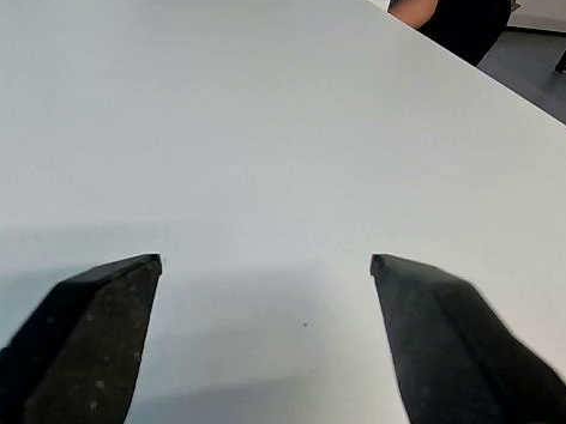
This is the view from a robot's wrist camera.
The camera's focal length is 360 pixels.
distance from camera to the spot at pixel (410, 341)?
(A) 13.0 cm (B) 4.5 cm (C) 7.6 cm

C

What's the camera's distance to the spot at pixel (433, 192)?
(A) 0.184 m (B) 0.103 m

A

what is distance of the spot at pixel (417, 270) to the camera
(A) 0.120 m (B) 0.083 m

B

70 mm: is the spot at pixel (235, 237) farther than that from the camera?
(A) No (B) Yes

B

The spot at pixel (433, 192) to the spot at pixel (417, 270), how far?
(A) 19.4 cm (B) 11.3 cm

B

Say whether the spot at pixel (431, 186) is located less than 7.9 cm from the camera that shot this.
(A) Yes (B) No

B

